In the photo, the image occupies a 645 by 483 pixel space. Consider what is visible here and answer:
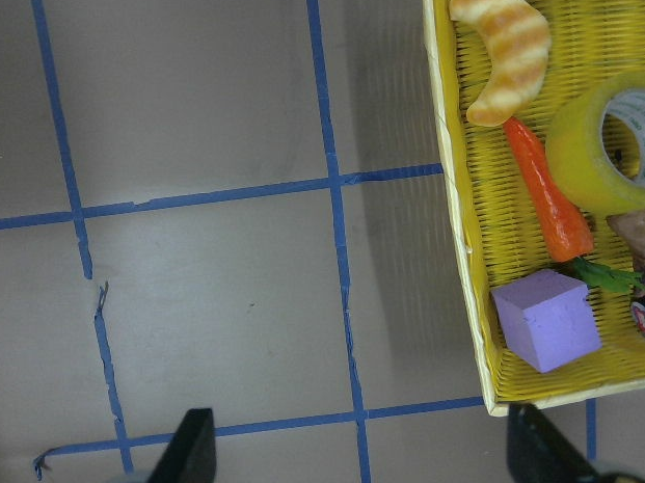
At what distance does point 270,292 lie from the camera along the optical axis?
0.464m

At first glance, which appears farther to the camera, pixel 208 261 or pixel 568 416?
pixel 568 416

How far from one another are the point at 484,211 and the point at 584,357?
0.530 feet

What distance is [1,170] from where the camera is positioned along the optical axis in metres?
0.438

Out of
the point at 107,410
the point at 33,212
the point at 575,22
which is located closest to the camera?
the point at 575,22

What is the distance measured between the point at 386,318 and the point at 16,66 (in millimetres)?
407

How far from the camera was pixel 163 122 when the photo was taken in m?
0.435

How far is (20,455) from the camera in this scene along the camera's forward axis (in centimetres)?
49.1

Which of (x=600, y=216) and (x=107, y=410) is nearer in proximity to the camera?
(x=600, y=216)

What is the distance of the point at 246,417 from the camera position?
486mm

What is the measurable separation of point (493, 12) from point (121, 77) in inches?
12.61

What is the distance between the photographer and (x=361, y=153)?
1.449 feet

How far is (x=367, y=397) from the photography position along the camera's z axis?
1.586ft

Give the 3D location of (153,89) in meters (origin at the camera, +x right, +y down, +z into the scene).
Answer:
(-0.151, -0.135, 0.430)

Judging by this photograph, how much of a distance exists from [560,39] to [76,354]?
0.536m

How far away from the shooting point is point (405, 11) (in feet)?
1.381

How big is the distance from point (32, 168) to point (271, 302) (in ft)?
0.823

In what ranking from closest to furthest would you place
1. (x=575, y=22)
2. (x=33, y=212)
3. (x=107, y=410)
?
(x=575, y=22)
(x=33, y=212)
(x=107, y=410)

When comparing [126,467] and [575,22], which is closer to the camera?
[575,22]

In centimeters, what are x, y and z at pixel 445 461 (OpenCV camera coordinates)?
(12.7, 22.8, 49.7)

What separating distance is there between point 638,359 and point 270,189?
363 millimetres

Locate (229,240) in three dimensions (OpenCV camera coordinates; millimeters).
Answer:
(-88, -1, 454)

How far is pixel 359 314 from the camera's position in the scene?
46.8 centimetres
